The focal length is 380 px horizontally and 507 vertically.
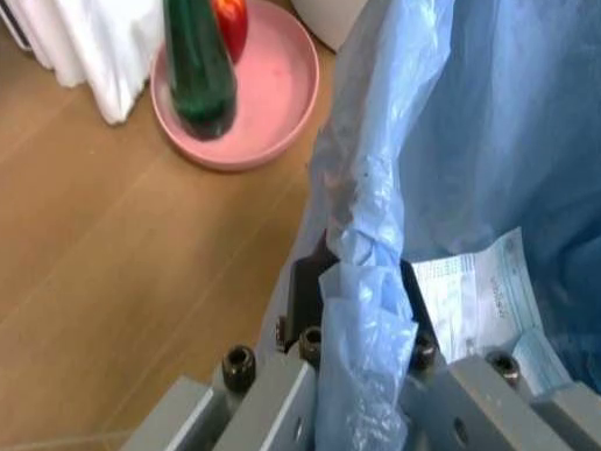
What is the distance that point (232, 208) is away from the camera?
0.44 meters

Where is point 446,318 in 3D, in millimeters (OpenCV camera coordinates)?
(94, 45, 235)

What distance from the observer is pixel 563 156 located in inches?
7.86

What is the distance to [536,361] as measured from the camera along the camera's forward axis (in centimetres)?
22.9

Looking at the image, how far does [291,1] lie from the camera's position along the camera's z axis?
1.849ft

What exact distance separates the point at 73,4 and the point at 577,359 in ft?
1.57

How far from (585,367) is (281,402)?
9.28 inches

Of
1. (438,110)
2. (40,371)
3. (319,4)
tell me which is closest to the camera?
(438,110)

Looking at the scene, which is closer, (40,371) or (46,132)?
(40,371)

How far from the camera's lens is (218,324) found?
1.292 ft

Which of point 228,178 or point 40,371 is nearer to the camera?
point 40,371

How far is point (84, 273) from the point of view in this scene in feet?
1.34

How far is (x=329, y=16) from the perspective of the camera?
50.4 cm

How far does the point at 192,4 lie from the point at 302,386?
361mm

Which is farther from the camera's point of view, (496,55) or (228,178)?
(228,178)

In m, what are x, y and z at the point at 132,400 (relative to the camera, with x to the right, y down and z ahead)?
(-0.164, 0.128, 0.365)

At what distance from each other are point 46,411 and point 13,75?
0.34 meters

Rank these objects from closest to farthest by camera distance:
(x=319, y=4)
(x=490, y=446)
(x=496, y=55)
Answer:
(x=490, y=446), (x=496, y=55), (x=319, y=4)

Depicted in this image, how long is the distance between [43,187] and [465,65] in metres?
0.46

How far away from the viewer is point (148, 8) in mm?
446

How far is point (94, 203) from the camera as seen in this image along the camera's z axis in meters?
0.44

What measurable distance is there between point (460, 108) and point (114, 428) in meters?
0.36

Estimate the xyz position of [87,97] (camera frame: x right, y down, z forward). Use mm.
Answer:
(-270, -122, 491)
